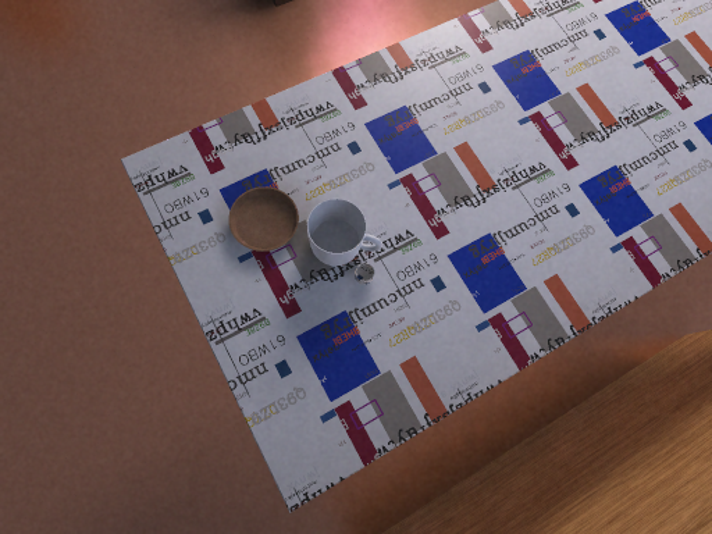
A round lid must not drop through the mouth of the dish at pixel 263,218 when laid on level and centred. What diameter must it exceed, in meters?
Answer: 0.106
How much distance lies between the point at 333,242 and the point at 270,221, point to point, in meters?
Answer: 0.107
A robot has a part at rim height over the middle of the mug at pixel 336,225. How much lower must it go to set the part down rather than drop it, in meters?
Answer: 0.070
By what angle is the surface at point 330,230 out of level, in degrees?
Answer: 1
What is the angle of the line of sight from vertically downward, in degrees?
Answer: 17
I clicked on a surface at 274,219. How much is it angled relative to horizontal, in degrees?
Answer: 0
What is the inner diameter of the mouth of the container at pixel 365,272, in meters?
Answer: 0.028
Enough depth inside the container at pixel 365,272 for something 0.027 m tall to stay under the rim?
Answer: no
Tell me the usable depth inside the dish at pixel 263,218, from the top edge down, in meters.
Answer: 0.013
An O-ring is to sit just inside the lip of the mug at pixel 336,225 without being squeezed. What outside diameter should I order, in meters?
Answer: 0.085
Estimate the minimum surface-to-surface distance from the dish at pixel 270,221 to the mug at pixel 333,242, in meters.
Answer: 0.023
